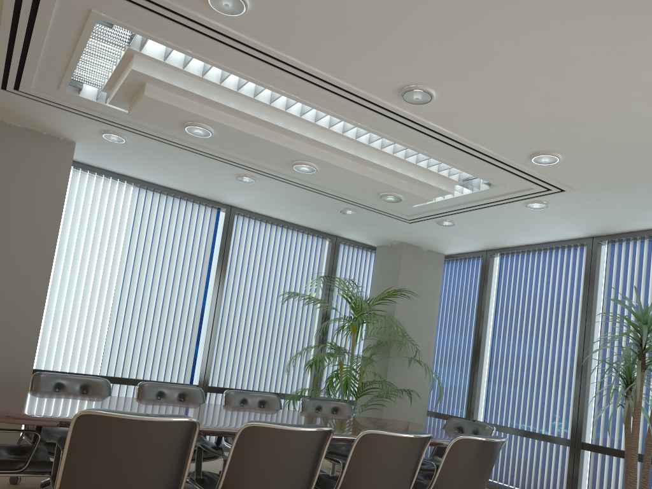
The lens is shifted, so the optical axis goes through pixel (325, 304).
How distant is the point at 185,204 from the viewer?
6864 millimetres

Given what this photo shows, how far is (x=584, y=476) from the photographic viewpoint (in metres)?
6.01

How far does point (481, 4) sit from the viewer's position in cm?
271

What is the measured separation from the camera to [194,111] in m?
3.97

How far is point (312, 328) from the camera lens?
780 centimetres

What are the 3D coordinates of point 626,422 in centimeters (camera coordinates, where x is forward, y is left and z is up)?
(497, -266, -105)

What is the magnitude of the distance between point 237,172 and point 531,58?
3340 mm

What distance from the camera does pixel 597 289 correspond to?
619 centimetres

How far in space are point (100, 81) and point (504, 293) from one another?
5363 mm

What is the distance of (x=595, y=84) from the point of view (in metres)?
3.26

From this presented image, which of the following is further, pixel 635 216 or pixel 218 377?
pixel 218 377

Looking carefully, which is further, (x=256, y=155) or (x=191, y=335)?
(x=191, y=335)

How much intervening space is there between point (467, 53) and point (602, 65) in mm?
729

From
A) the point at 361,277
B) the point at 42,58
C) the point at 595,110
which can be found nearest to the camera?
the point at 595,110

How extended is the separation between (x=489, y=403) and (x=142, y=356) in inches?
171

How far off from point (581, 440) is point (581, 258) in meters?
2.08

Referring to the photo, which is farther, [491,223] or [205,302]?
[205,302]

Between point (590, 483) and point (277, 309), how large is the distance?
420cm

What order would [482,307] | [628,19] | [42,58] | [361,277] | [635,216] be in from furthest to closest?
[361,277] > [482,307] > [635,216] > [42,58] > [628,19]

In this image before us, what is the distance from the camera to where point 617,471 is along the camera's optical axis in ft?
18.9

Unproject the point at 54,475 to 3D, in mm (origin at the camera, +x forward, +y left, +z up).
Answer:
(3191, 1544, -972)

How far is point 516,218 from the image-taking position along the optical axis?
601 cm

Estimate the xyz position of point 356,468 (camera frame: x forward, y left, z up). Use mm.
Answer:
(3691, -199, -1083)
